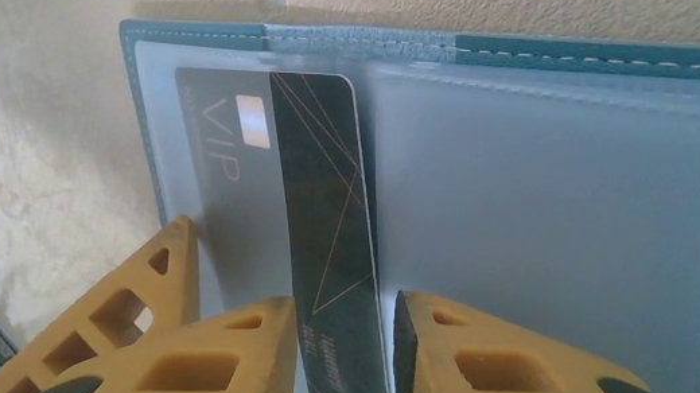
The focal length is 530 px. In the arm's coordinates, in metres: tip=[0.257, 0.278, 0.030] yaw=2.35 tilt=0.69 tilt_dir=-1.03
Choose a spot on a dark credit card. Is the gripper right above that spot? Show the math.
Dark credit card: pixel (322, 211)
Spot straight below the gripper: (382, 292)
Offset right in the image ≈ -0.014 m
Offset up in the image ≈ 0.013 m
Image right, in the arm's axes = (cos(yaw), sin(yaw)) = (cos(2.35), sin(2.35)) = (-0.703, 0.711)
Image up, in the arm's axes = (-sin(yaw), cos(yaw)) = (-0.711, -0.703)
Move = offset right · image right + offset up · image up = -0.014 · (-0.703, 0.711) + 0.013 · (-0.711, -0.703) = (0.001, -0.019) m
Target = tip + move = (0.257, 0.278) + (0.001, -0.019) = (0.258, 0.259) m
Length of the move = √(0.001² + (-0.019)²) = 0.019 m
Lined up (within 0.02 m)? 0.019 < 0.02, so yes
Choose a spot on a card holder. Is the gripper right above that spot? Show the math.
Card holder: pixel (564, 211)
Spot straight below the gripper: (382, 292)
Offset right in the image ≈ 0.030 m
Offset up in the image ≈ 0.025 m
Image right, in the arm's axes = (cos(yaw), sin(yaw)) = (cos(2.35), sin(2.35)) = (-0.703, 0.711)
Image up, in the arm's axes = (-sin(yaw), cos(yaw)) = (-0.711, -0.703)
Move = offset right · image right + offset up · image up = 0.030 · (-0.703, 0.711) + 0.025 · (-0.711, -0.703) = (-0.039, 0.004) m
Target = tip + move = (0.257, 0.278) + (-0.039, 0.004) = (0.218, 0.282) m
Length of the move = √((-0.039)² + 0.004²) = 0.039 m
Lined up (within 0.02 m)? 0.039 ≥ 0.02, so no
